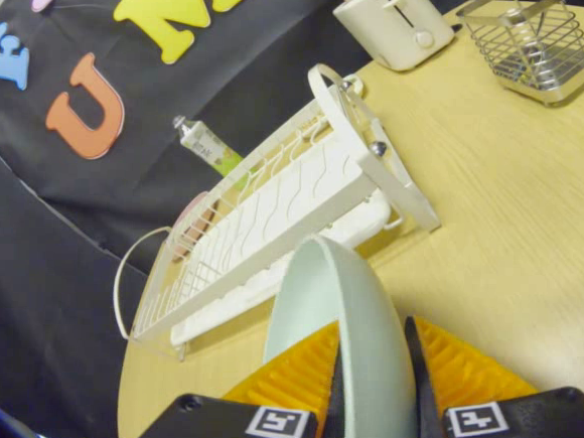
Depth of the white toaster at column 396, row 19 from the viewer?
From where the picture was taken, the white toaster at column 396, row 19 is about 0.373 metres away.
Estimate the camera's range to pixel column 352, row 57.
Pixel column 352, row 57 sits 0.706 metres from the camera.
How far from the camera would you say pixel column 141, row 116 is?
In camera coordinates, pixel column 141, row 116 has a depth of 0.824 metres.
